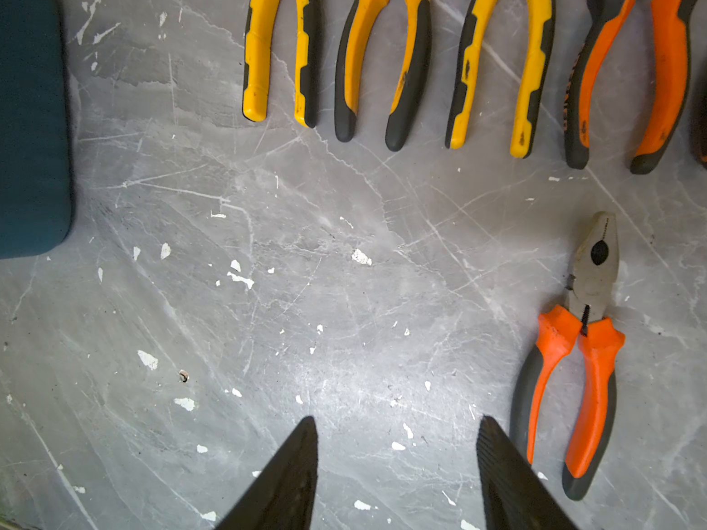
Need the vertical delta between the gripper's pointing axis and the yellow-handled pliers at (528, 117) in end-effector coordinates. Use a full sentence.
The tool-frame vertical offset from the gripper line to the yellow-handled pliers at (528, 117) comes out to 78 mm up.
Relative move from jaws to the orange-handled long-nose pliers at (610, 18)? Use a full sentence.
The TCP reaches the orange-handled long-nose pliers at (610, 18) after a tool-frame translation of 114 mm right, 122 mm up and 135 mm forward.
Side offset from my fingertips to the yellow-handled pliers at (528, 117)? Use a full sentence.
Lining my fingers up with the yellow-handled pliers at (528, 117) takes a sideways move of 77 mm right.
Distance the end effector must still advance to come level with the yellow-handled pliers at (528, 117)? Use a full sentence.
Along the gripper's pointing direction, the yellow-handled pliers at (528, 117) lie ahead of the fingertips by 128 mm.
